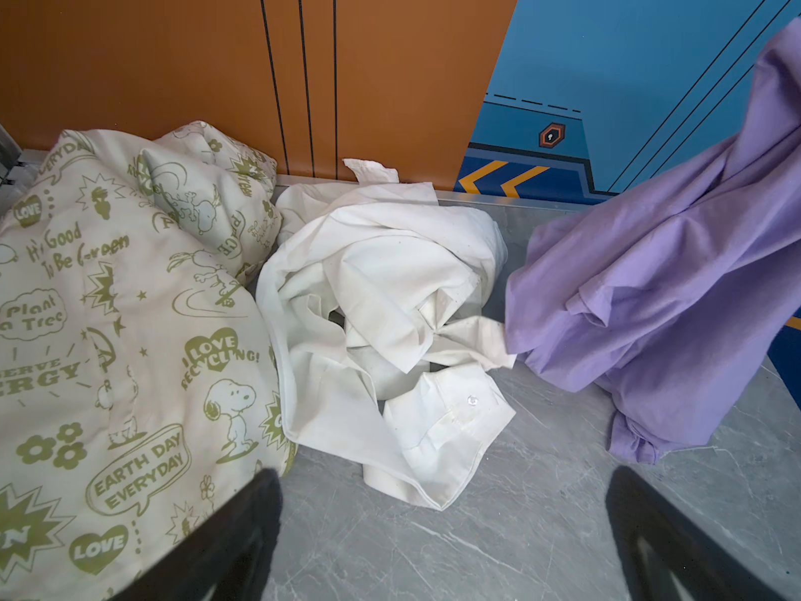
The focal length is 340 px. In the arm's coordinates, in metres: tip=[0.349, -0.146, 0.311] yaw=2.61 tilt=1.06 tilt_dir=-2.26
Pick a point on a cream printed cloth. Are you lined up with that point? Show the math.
Cream printed cloth: at (109, 338)
Where the gripper would land if it went straight down: (365, 516)
Offset right in the picture ≈ -0.210 m
Offset up in the picture ≈ 0.105 m
Picture right, in the arm's axes = (cos(yaw), sin(yaw)) = (cos(2.61), sin(2.61)) = (-0.862, 0.507)
Picture up, in the arm's axes = (-sin(yaw), cos(yaw)) = (-0.507, -0.862)
Move = offset right × picture right + offset up × picture up = -0.210 × (-0.862, 0.507) + 0.105 × (-0.507, -0.862) = (0.128, -0.197) m
Target = tip + move = (0.349, -0.146) + (0.128, -0.197) = (0.477, -0.343) m
Length of the move = √(0.128² + (-0.197)²) = 0.235 m
Lined up (within 0.02 m)? 0.235 ≥ 0.02, so no
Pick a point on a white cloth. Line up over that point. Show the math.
White cloth: at (395, 312)
Where the gripper would land if it went straight down: (365, 516)
Offset right in the picture ≈ 0.003 m
Offset up in the picture ≈ 0.173 m
Picture right, in the arm's axes = (cos(yaw), sin(yaw)) = (cos(2.61), sin(2.61)) = (-0.862, 0.507)
Picture up, in the arm's axes = (-sin(yaw), cos(yaw)) = (-0.507, -0.862)
Move = offset right × picture right + offset up × picture up = 0.003 × (-0.862, 0.507) + 0.173 × (-0.507, -0.862) = (-0.090, -0.148) m
Target = tip + move = (0.349, -0.146) + (-0.090, -0.148) = (0.259, -0.294) m
Length of the move = √((-0.090)² + (-0.148)²) = 0.173 m
Lined up to begin with (within 0.02 m)? 0.173 ≥ 0.02, so no
